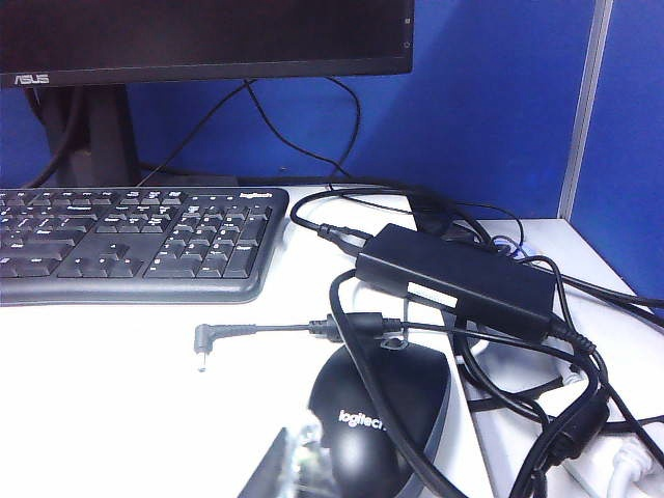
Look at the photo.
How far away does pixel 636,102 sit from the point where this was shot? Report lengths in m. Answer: Roughly 0.440 metres.
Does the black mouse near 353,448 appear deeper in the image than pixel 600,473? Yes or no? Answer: No.
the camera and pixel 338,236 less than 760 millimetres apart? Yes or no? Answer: Yes.
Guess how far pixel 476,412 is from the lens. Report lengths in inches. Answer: Roughly 12.5 inches.
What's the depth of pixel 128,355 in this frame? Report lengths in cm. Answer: Roughly 28.9 centimetres.
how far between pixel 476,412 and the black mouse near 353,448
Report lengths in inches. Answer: Roughly 6.3 inches.
